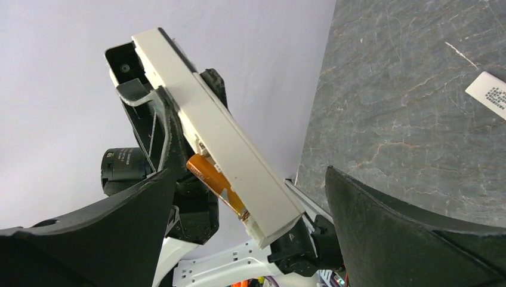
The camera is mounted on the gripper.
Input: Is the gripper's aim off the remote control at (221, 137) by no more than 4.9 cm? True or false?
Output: True.
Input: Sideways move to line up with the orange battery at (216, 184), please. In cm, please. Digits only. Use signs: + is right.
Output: -1.7
